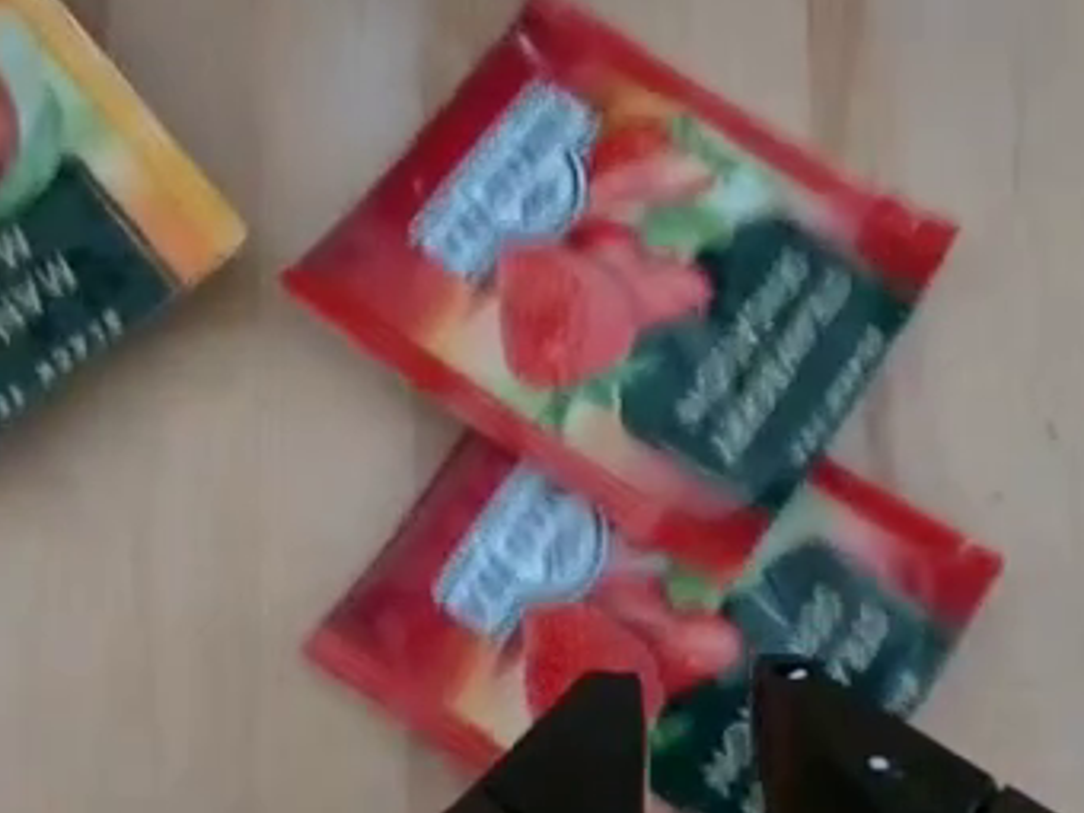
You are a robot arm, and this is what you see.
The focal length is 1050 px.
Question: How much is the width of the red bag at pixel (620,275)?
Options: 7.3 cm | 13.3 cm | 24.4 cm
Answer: 7.3 cm

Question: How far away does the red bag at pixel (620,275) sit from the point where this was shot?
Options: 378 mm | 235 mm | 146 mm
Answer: 146 mm

